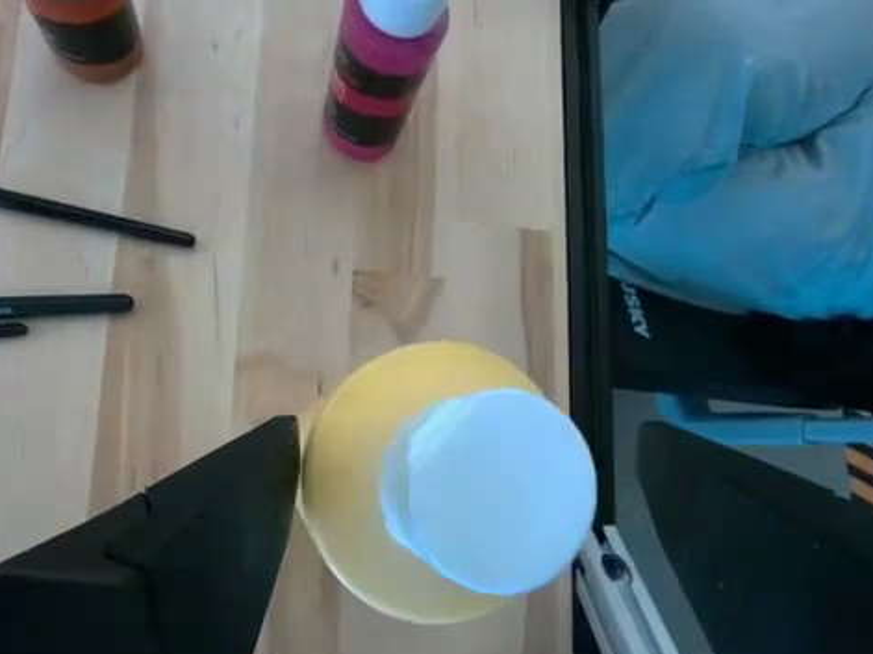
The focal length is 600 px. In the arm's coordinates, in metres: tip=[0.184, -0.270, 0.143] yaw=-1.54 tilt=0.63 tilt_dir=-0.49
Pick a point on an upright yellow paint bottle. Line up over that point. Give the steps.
Upright yellow paint bottle: at (440, 486)
Going straight down, the gripper lands at: (472, 443)
Gap right in the image ≈ -0.019 m
Gap up in the image ≈ -0.006 m
Image right, in the arm's axes = (cos(yaw), sin(yaw)) = (cos(-1.54), sin(-1.54)) = (0.031, -1.000)
Image up, in the arm's axes = (-sin(yaw), cos(yaw)) = (1.000, 0.031)
Move = gap right * image right + gap up * image up = -0.019 * (0.031, -1.000) + (-0.006) * (1.000, 0.031) = (-0.007, 0.019) m
Target = tip + move = (0.184, -0.270) + (-0.007, 0.019) = (0.177, -0.251) m
Distance to move = sqrt((-0.007)^2 + 0.019^2) = 0.02025 m
Lined up to begin with (within 0.02 m)? 0.02025 >= 0.02, so no
